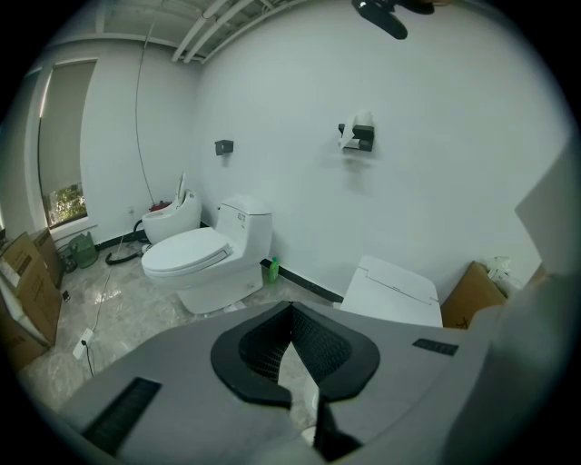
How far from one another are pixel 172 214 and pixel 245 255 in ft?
3.465

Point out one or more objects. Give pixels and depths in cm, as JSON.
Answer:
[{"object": "lid", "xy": [390, 291], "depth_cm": 42.7}]

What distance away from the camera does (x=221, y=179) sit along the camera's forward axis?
4.378 feet

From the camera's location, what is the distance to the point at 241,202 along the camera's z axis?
769mm

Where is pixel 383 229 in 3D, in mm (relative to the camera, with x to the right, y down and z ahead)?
(503, -13, 664)

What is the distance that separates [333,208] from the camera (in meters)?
0.789

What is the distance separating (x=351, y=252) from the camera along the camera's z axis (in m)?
0.796

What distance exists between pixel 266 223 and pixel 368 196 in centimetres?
58.7

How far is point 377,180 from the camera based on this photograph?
618 mm

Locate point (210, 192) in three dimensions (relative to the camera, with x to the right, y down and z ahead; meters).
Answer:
(-1.005, -0.495, 1.530)

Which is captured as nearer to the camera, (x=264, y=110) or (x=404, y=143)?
(x=404, y=143)

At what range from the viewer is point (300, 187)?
34.28 inches

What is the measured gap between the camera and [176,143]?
1.384 metres

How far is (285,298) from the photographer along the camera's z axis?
3.226 feet

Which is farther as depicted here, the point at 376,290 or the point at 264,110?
the point at 264,110

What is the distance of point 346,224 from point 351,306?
50.1 cm

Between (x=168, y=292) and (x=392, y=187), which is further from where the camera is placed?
(x=168, y=292)

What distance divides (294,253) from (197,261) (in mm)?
679
